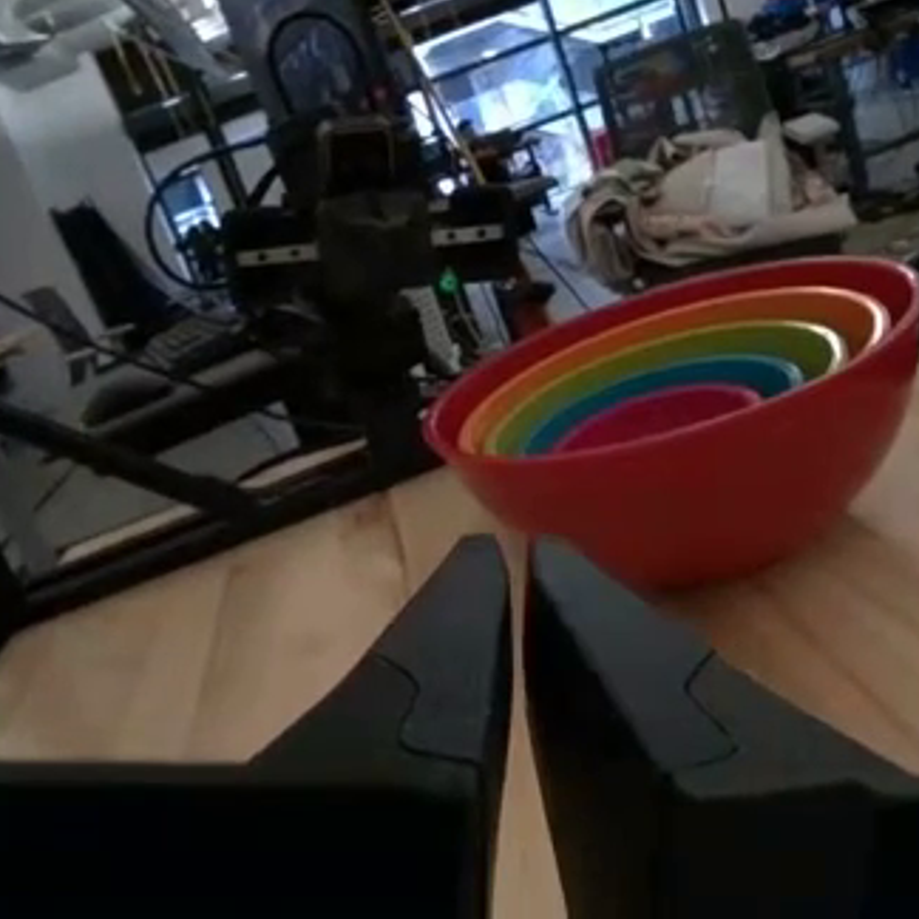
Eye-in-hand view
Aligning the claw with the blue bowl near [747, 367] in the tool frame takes 17 cm right and 10 cm down.
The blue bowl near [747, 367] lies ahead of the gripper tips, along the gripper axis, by 39 cm.
